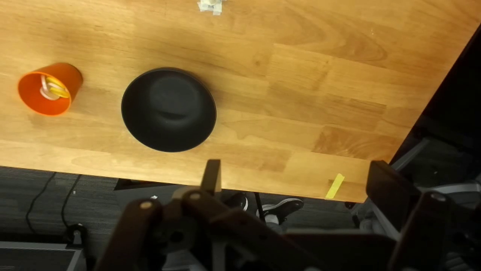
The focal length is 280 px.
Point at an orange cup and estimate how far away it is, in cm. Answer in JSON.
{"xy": [61, 70], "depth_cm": 46.5}
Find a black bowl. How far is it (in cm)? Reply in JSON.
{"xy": [169, 115], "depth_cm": 57.4}
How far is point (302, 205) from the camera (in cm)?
182.7
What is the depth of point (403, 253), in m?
0.075
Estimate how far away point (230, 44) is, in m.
0.516
